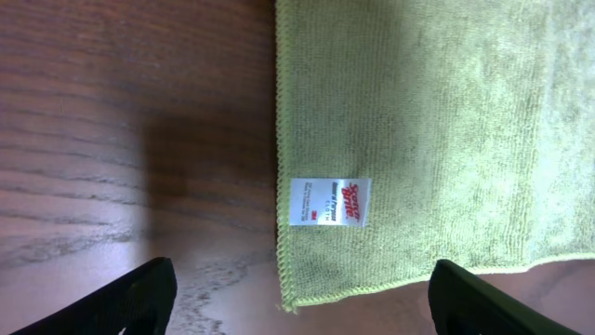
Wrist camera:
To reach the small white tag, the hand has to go right.
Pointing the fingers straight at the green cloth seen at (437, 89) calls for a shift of 6.7 cm to the right and 4.2 cm up.
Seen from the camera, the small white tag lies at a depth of 13.6 cm.
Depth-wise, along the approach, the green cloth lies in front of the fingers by 7.6 cm.
